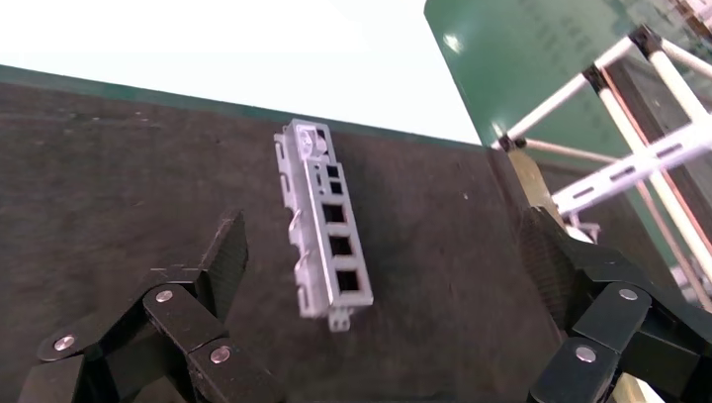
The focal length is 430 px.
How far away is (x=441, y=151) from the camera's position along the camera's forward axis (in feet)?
1.21

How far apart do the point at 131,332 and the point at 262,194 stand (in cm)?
16.2

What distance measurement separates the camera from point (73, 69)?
270mm

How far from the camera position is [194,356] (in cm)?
8.6

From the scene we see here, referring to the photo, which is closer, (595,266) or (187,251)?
(595,266)

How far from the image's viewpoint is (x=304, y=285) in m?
0.25

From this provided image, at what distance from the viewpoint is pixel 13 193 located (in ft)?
0.63

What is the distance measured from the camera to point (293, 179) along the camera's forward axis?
273 millimetres

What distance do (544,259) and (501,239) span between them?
0.730 feet

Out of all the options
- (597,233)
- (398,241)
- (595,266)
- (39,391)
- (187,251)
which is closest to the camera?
(39,391)

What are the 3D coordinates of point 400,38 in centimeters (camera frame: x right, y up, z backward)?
(7.0, 25.2, -66.2)

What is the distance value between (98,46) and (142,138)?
0.358 ft

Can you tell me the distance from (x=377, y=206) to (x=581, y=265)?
190mm

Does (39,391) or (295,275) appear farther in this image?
(295,275)

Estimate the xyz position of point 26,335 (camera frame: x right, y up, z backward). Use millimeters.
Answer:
(-132, -54, -172)

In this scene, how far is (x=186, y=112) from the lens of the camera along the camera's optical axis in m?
0.26

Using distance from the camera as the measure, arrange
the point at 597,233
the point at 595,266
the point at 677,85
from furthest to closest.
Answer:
the point at 597,233 > the point at 677,85 > the point at 595,266

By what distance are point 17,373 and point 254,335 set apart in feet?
0.32

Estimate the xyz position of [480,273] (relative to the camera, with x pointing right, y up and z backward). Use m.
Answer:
(0.094, -0.055, -0.327)

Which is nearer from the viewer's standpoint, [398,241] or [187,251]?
[187,251]

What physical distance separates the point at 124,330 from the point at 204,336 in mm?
24

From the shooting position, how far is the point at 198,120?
260 mm

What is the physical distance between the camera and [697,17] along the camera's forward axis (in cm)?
468.2
